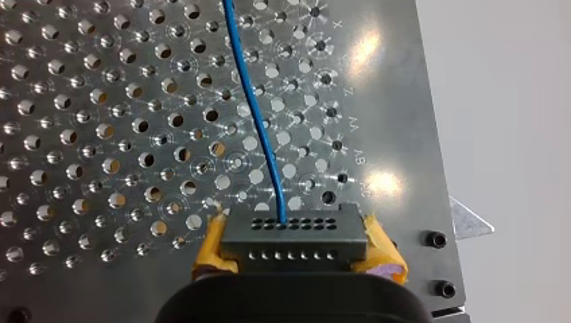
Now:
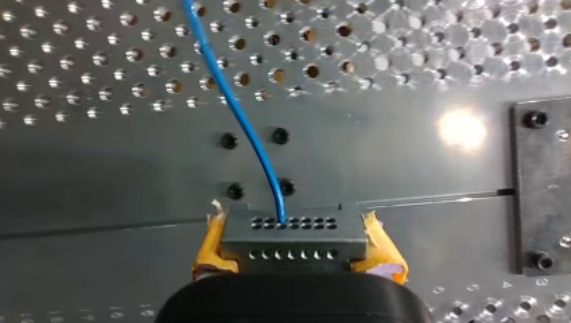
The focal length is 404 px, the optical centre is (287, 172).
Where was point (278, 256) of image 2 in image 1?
moved
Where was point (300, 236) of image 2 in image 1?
moved
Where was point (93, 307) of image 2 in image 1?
out of view
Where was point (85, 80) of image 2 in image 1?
out of view
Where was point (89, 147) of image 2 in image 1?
out of view
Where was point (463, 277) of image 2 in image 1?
out of view
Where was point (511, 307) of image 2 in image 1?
out of view
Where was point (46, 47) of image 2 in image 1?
out of view
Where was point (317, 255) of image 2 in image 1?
moved
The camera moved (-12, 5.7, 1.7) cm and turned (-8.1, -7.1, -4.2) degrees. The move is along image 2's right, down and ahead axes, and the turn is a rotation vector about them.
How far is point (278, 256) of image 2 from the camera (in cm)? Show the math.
Same point in image 1: it moved, so can't triangulate
Depth ≈ 12.3 cm
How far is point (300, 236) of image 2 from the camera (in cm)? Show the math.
Same point in image 1: it moved, so can't triangulate
Depth ≈ 12.3 cm
